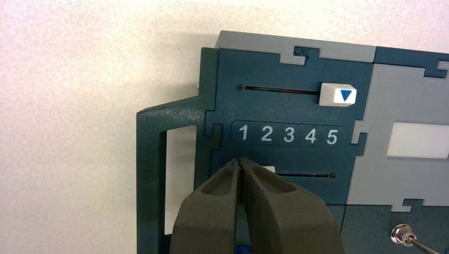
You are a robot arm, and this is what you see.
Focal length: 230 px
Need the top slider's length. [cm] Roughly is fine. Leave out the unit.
2
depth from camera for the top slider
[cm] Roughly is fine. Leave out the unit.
13
